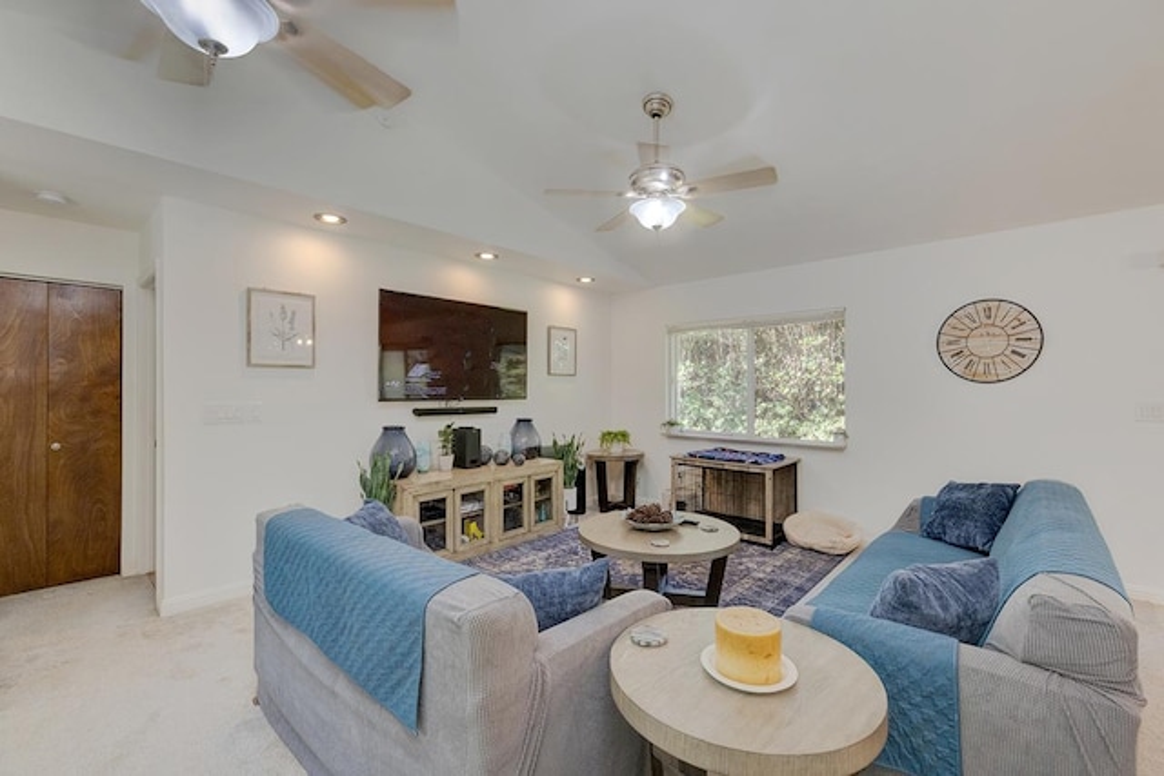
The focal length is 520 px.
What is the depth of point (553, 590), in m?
1.494
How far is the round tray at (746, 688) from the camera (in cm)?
120.8
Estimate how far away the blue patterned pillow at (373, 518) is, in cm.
201.2
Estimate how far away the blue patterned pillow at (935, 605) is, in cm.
147.4
